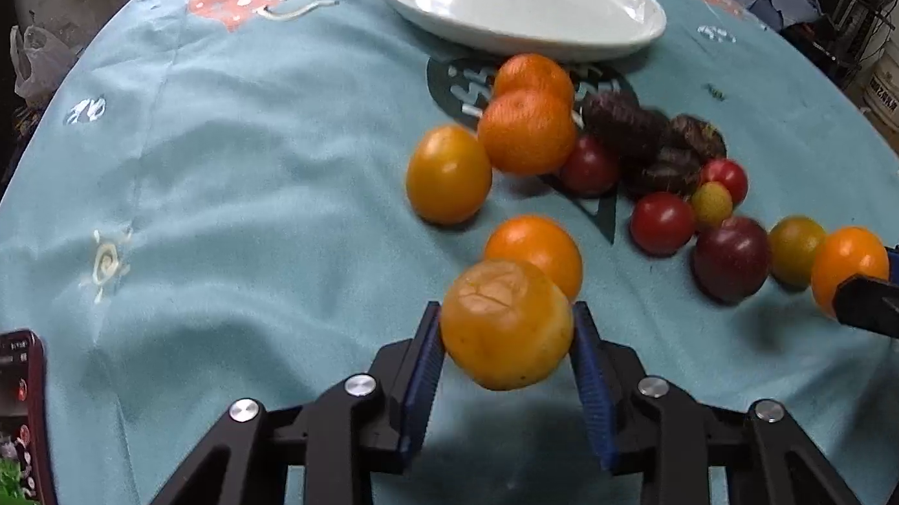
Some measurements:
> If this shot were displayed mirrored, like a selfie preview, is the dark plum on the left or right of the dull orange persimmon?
Left.
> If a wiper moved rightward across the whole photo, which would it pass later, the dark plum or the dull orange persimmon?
The dark plum.
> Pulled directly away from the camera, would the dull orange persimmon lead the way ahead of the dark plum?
No.
